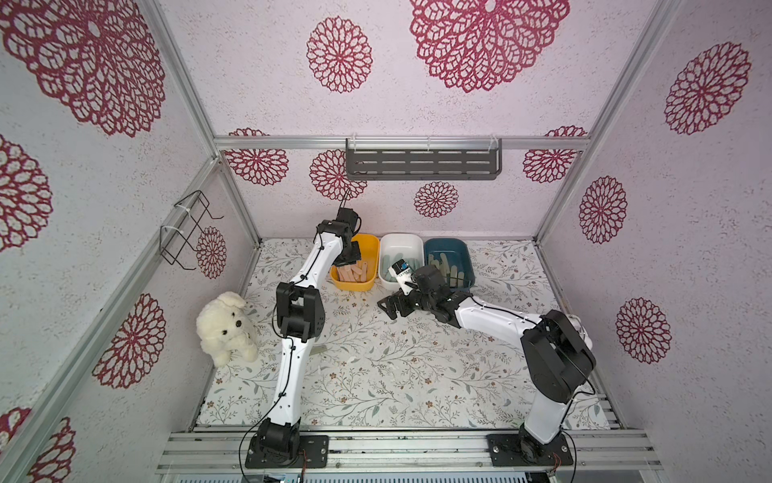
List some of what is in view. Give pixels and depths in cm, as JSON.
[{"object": "white plush teddy bear", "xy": [225, 327], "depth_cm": 78.5}, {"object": "dark teal storage box", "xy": [457, 251], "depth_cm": 116.3}, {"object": "aluminium front rail", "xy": [238, 449], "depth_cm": 70.0}]
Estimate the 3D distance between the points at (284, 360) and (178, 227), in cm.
44.6
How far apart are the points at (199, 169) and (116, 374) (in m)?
0.59
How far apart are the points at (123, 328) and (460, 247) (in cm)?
101.1
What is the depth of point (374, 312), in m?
1.02
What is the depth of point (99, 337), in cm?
55.3
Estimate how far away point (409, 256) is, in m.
1.19
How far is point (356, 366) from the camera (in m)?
0.91
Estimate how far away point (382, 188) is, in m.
1.10
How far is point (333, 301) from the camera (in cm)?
104.5
